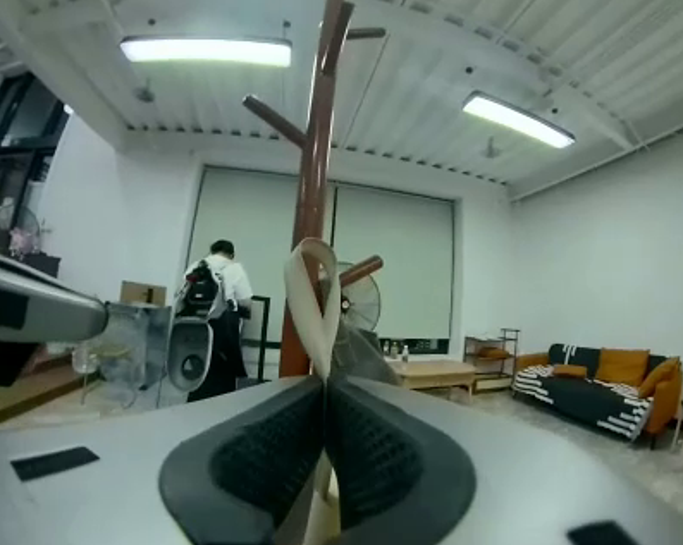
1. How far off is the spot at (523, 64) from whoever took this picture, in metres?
Maybe 2.004 metres.
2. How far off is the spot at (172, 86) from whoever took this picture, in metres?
Maybe 2.758 metres.
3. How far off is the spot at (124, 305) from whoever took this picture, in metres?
Maybe 2.973 metres.
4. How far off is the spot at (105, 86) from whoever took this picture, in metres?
Maybe 2.465 metres.
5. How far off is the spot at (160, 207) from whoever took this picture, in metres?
Maybe 4.055 metres.
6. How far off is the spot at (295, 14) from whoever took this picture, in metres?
Maybe 1.804 metres.
